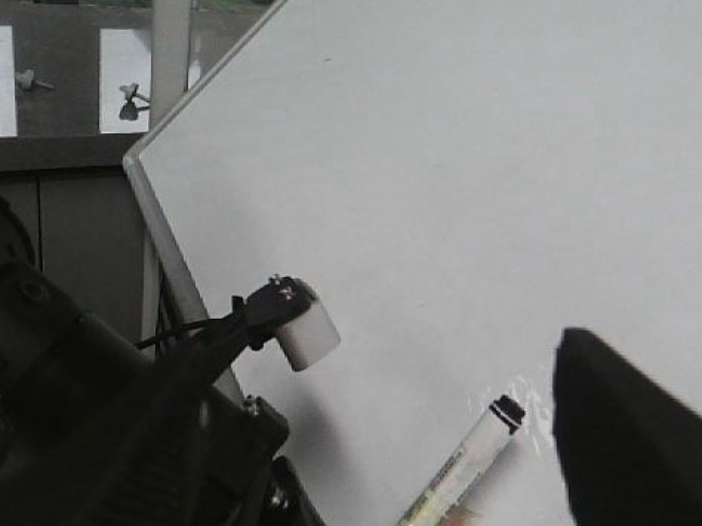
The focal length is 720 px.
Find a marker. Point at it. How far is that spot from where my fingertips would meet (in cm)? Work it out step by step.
Where the fingertips would meet: at (390, 386), depth ≈ 11.7 cm
Marker: at (490, 434), depth ≈ 33.4 cm
Ahead = object depth - fingertip depth = 33.4 - 11.7 = 21.7 cm
Right of the fingertips ≈ 4.7 cm
Down from the fingertips ≈ 8.1 cm
Distance = sqrt(ahead^2 + right^2 + down^2) = sqrt(21.7^2 + 4.7^2 + 8.1^2) = 23.6 cm
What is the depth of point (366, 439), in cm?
39.0
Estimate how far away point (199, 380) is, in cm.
10.3
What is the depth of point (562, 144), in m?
0.43
